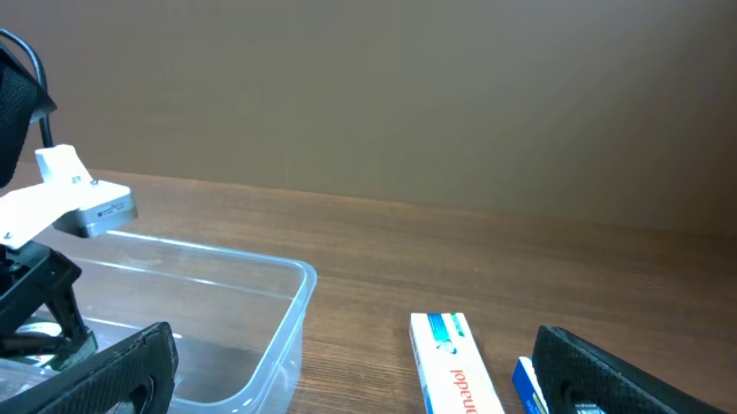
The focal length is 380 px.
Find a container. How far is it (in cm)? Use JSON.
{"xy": [196, 275], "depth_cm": 29.9}
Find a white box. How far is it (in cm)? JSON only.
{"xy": [456, 384], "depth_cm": 28.5}
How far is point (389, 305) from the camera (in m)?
0.399
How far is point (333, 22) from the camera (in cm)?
52.8
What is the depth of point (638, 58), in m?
0.500
